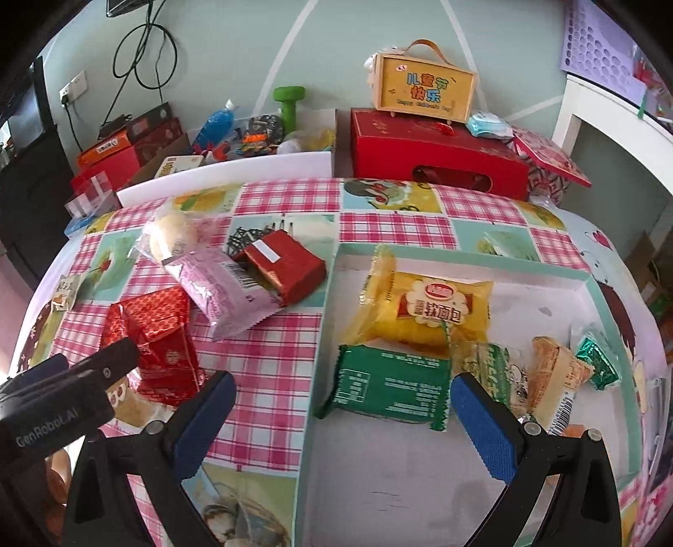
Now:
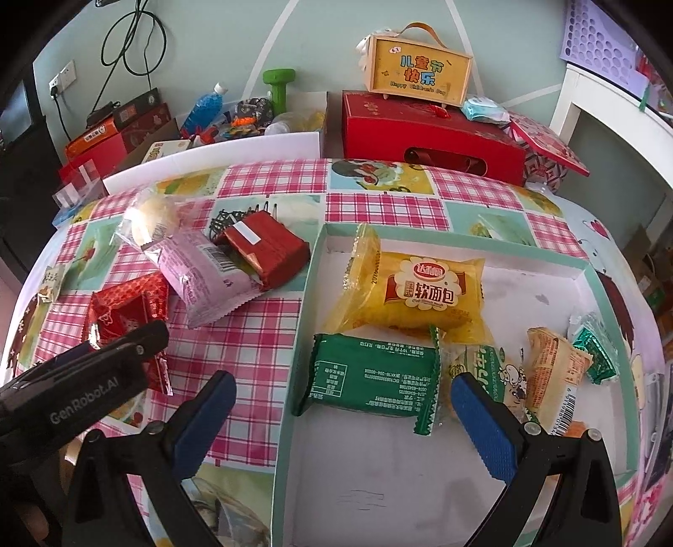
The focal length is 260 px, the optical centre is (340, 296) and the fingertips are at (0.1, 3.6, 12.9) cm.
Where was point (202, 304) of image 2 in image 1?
[225, 319]
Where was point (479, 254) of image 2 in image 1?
[486, 273]
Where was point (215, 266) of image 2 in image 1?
[238, 282]
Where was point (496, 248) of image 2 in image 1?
[501, 265]
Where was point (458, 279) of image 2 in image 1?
[465, 299]
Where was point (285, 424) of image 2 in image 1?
[308, 430]
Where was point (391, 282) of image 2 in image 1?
[403, 300]
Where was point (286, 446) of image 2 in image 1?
[307, 450]
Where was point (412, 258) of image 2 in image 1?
[424, 279]
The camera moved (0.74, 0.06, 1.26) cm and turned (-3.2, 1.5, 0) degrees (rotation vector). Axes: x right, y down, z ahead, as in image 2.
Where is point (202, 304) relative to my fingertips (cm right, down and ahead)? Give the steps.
Same point in image 1: (225, 319)
Lens distortion: too large to triangulate
Depth by eye ≈ 15.3 cm
Right of the camera ≈ -9.1 cm
Down from the camera ≈ 0.5 cm
From the fingertips = (right, down, depth) - fingertips = (-9.1, 0.5, 15.3) - (0.1, 3.6, 12.9) = (-9.2, -3.1, 2.4) cm
Between the fingers? no
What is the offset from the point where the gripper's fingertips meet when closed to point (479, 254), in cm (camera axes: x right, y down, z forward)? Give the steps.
Same point in image 1: (486, 273)
Lens distortion: too large to triangulate
Depth by eye ≈ 20.0 cm
Right of the camera ≈ 12.0 cm
Down from the camera ≈ -3.6 cm
From the fingertips = (right, down, depth) - fingertips = (12.0, -3.6, 20.0) - (0.1, 3.6, 12.9) = (11.9, -7.2, 7.1) cm
Between the fingers? no
